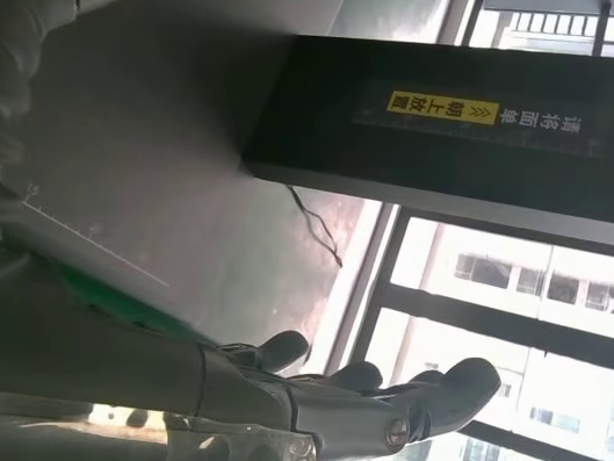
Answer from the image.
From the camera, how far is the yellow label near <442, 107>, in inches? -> 15.6in
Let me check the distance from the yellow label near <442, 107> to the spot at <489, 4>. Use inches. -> 151.8in
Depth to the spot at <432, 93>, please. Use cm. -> 40.6cm
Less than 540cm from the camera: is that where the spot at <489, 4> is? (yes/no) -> Yes
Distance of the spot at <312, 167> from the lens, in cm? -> 43.1cm
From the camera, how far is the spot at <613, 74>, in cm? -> 35.1cm
